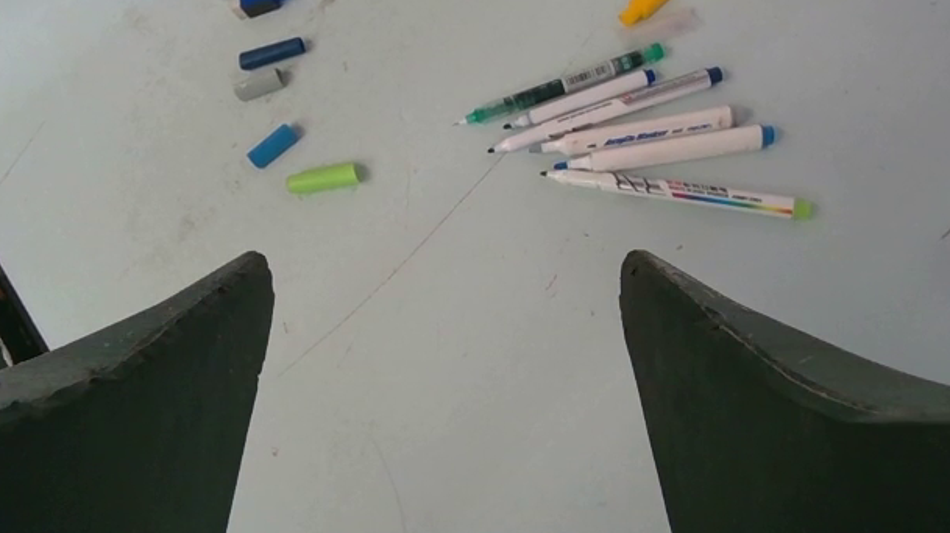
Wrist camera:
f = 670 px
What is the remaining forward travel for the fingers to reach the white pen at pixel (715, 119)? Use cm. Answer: 16.7 cm
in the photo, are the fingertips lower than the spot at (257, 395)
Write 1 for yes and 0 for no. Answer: 0
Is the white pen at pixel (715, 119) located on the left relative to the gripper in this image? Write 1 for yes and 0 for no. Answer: 0
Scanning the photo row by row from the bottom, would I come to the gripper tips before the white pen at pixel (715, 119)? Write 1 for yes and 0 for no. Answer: 1
